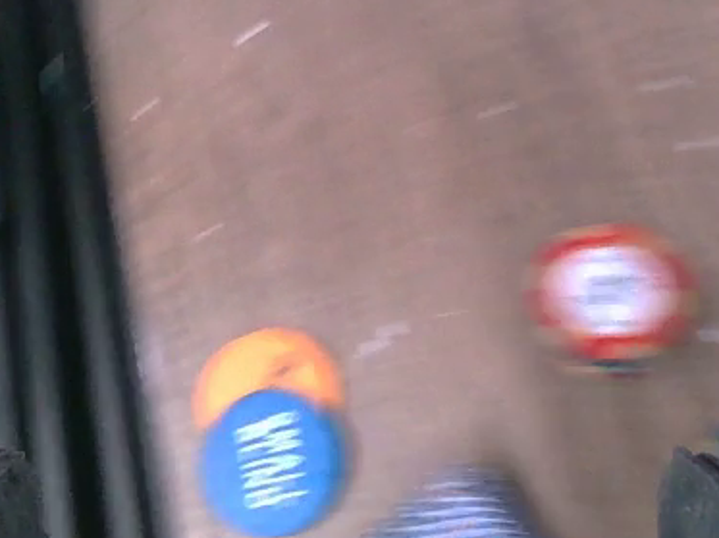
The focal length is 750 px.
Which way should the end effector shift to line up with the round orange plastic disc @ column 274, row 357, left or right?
left
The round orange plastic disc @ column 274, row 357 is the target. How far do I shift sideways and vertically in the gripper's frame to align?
left 1.1 inches / down 3.3 inches
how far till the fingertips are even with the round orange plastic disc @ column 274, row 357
6.0 inches
